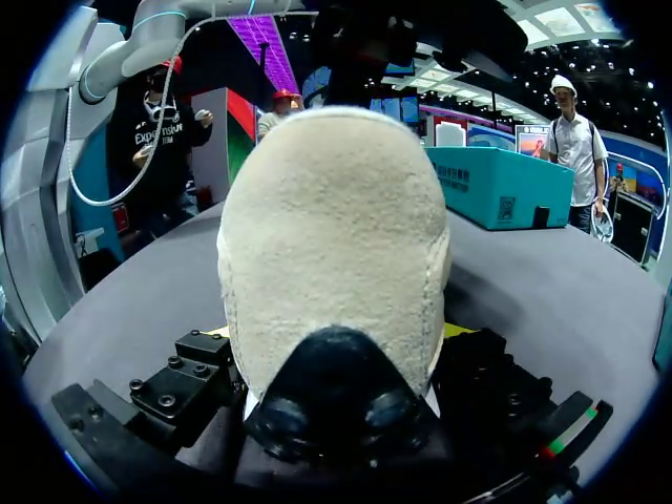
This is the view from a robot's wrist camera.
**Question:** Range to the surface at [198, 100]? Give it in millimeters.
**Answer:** Approx. 3563mm.

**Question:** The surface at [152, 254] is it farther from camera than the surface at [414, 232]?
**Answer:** Yes.

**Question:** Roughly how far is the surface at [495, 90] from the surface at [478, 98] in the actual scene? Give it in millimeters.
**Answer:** Approx. 698mm.

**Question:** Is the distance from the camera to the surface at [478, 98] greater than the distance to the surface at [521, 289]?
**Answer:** Yes.

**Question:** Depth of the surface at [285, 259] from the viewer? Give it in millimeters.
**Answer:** Approx. 57mm.

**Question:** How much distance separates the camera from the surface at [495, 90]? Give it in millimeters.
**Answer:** Approx. 4442mm.

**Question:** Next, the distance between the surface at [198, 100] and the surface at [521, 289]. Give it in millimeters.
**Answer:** Approx. 5865mm.

